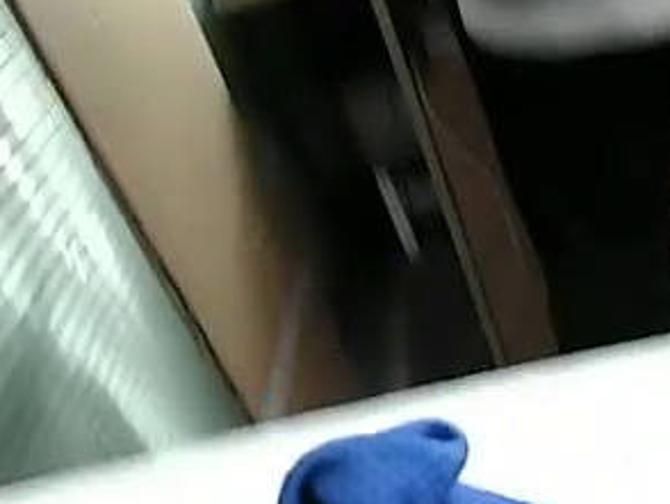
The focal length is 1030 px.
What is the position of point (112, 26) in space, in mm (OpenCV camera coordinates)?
(-344, -350, 1718)

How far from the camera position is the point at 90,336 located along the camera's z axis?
139.4cm

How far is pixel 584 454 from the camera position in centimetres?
53.6

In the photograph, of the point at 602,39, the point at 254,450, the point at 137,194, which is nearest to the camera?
the point at 254,450

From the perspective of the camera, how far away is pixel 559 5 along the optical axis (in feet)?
3.071

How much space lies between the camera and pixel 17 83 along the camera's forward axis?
1.421 m

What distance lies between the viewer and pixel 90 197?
1.501 metres

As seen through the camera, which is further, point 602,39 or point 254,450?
point 602,39

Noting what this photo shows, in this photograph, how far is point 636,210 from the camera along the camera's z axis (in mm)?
1090

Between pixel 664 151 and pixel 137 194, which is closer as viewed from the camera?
pixel 664 151

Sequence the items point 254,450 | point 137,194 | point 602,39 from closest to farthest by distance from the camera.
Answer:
point 254,450, point 602,39, point 137,194

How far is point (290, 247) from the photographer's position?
2152 millimetres

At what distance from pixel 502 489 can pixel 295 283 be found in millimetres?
1577

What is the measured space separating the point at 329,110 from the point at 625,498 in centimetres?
194.4

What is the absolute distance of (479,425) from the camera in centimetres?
58.4

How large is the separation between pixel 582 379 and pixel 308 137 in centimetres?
187.3

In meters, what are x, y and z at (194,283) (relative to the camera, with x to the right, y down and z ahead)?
(-0.225, 0.053, 1.704)

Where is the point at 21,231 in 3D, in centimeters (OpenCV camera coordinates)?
(-38.2, -2.2, 133.0)

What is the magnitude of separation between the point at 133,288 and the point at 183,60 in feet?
1.856

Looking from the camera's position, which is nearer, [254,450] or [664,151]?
[254,450]

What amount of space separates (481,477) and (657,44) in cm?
55.7

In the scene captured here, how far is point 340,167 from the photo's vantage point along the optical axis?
2.457 meters

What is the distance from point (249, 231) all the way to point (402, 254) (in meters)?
0.496
